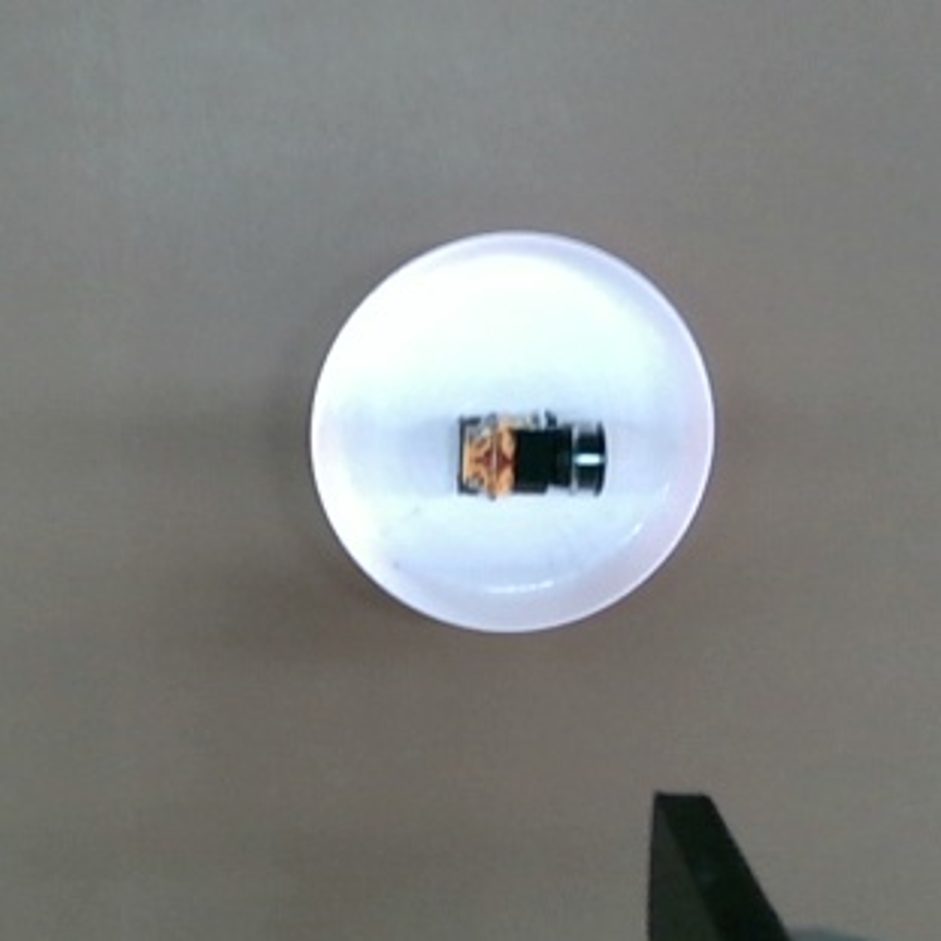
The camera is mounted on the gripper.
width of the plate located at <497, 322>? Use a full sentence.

The plate located at <497, 322> is roughly 18.7 cm across.

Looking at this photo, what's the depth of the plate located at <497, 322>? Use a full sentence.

The estimated depth of the plate located at <497, 322> from the camera is 54.6 cm.

